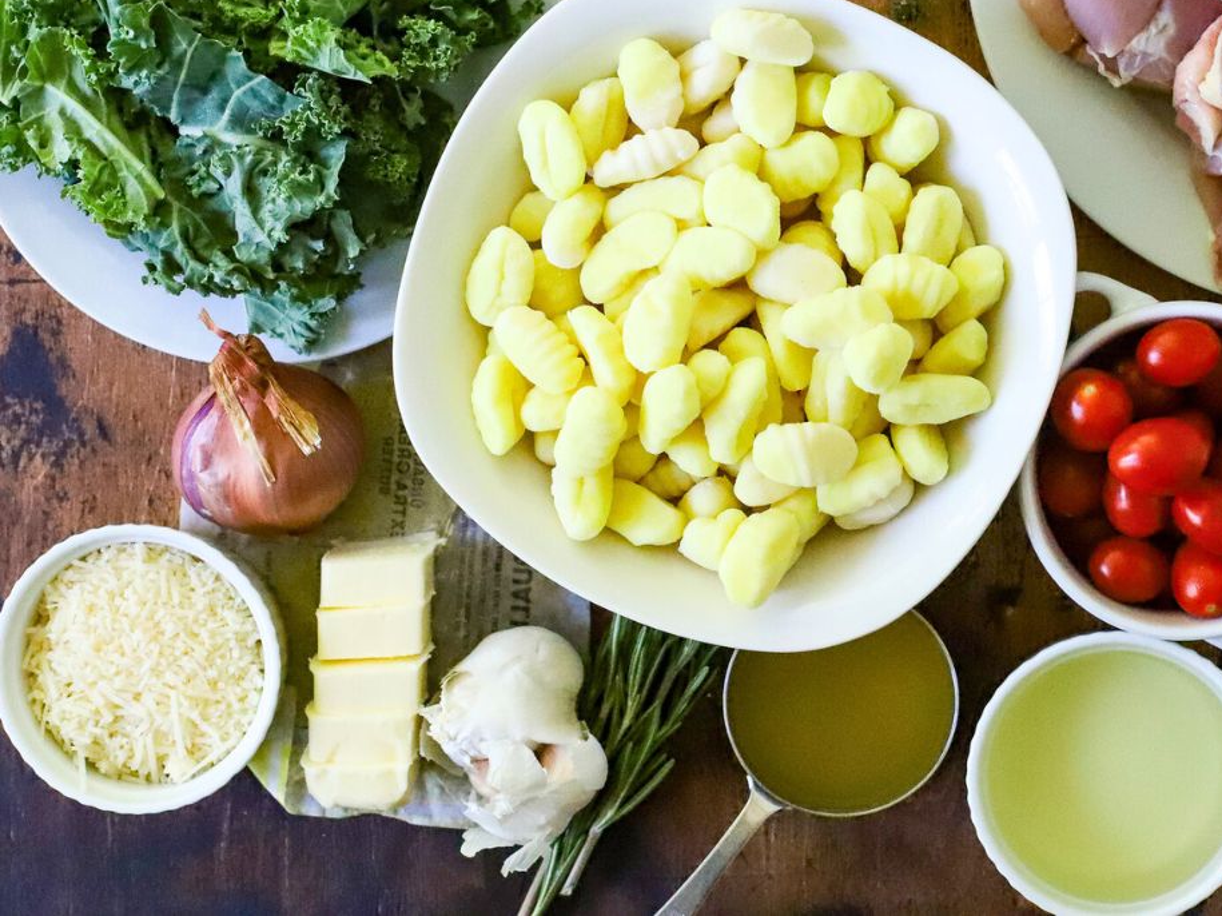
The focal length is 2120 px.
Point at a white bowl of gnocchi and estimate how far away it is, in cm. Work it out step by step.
Position in the image: (736, 309)
Edge pixels: (534, 26), (932, 588)
Apparent span = √((932 - 534)² + (588 - 26)²) = 689 px
Physical span ≈ 20.5 cm
Distance = focal length · physical span / apparent span = 2120 · 20.5 / 689 = 63.1 cm
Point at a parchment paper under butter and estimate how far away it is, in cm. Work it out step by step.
Position in the image: (457, 593)
Edge pixels: (379, 813), (385, 347)
Apparent span = √((385 - 379)² + (813 - 347)²) = 466 px
Physical span ≈ 15.8 cm
Distance = focal length · physical span / apparent span = 2120 · 15.8 / 466 = 71.9 cm
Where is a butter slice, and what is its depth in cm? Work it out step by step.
Position in the image: (379, 572)
Edge pixels: (322, 581), (433, 562)
Apparent span = √((433 - 322)² + (581 - 562)²) = 113 px
Physical span ≈ 3.7 cm
Distance = focal length · physical span / apparent span = 2120 · 3.7 / 113 = 69.4 cm
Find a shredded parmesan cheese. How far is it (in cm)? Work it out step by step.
Position in the image: (144, 661)
Edge pixels: (62, 572), (225, 755)
Apparent span = √((225 - 62)² + (755 - 572)²) = 245 px
Physical span ≈ 7.9 cm
Distance = focal length · physical span / apparent span = 2120 · 7.9 / 245 = 68.4 cm
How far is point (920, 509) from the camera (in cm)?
63.7
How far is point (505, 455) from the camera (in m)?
0.636
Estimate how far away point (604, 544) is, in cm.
63.7
